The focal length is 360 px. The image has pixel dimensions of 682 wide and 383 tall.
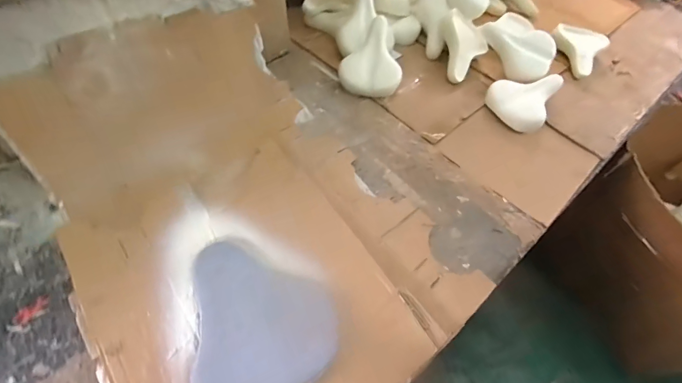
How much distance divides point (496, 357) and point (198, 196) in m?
1.301

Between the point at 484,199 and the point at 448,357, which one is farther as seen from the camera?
the point at 448,357

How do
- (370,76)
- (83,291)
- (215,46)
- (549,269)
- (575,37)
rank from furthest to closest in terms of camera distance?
(549,269), (575,37), (370,76), (215,46), (83,291)

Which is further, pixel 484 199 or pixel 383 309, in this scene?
pixel 484 199

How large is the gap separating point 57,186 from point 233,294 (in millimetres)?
427

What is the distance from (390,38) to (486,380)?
4.204ft

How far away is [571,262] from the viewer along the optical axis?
4.753 ft

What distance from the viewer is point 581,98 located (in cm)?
116.2

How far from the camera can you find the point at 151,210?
0.769 m

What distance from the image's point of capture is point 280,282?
0.702 meters

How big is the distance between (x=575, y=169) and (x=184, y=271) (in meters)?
1.073

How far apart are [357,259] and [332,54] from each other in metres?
0.820

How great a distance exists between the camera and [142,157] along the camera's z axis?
79.7 cm

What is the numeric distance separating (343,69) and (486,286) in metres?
0.741

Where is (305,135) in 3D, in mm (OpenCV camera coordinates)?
(-96, -152, 974)

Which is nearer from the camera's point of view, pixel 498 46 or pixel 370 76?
pixel 370 76

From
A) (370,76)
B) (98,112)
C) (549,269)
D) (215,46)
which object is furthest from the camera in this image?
(549,269)

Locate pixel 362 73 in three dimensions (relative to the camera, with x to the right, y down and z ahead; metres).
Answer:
(0.066, -0.361, 1.094)

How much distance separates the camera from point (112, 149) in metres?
0.764

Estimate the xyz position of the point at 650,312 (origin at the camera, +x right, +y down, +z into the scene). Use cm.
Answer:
(109.2, 42.6, 126.1)

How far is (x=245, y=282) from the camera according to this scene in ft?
2.262

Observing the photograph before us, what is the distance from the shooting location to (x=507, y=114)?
3.690 feet

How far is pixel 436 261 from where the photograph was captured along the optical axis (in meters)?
0.780
